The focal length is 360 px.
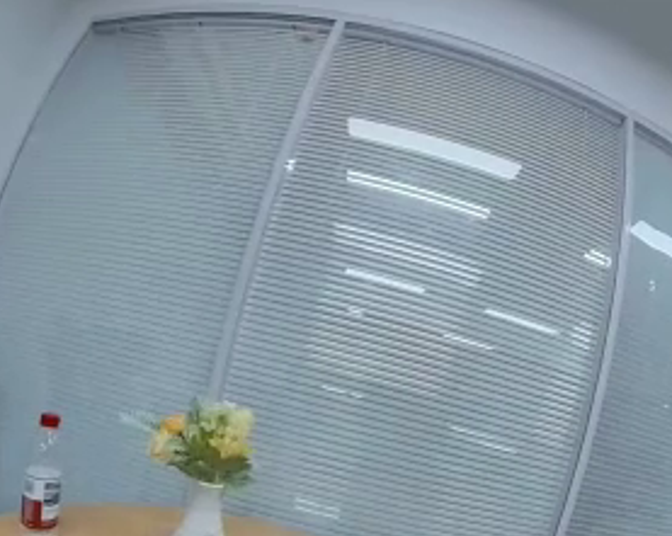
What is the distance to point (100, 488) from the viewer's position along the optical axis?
2.920 feet

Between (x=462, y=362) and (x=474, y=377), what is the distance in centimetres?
5.5

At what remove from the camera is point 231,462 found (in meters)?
0.477

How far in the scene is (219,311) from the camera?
1.045 metres

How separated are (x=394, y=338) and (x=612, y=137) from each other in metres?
1.148

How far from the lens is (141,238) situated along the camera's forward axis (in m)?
1.142

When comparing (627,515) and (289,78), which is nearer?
(627,515)

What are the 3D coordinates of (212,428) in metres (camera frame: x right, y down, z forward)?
(-0.188, 0.226, 0.491)

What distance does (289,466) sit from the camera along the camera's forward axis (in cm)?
88.5

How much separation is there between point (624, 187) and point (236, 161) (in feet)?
4.281

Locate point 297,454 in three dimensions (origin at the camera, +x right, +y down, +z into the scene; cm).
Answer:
(-11.3, 49.6, 89.6)

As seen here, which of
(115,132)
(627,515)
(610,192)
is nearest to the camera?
(627,515)

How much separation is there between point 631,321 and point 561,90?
888mm

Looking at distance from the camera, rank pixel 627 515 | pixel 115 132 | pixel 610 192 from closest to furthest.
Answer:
pixel 627 515, pixel 610 192, pixel 115 132

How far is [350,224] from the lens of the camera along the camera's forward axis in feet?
3.642

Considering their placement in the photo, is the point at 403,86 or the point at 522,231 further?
the point at 403,86

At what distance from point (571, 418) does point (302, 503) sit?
33.22 inches

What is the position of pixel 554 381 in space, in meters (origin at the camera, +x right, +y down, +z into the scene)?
(0.646, 0.299, 0.935)

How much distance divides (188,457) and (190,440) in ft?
0.088

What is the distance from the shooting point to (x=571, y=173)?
1.161 m

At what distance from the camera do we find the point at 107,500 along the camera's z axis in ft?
2.869

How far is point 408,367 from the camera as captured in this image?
96.4 centimetres

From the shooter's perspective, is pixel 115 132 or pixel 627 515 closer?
pixel 627 515
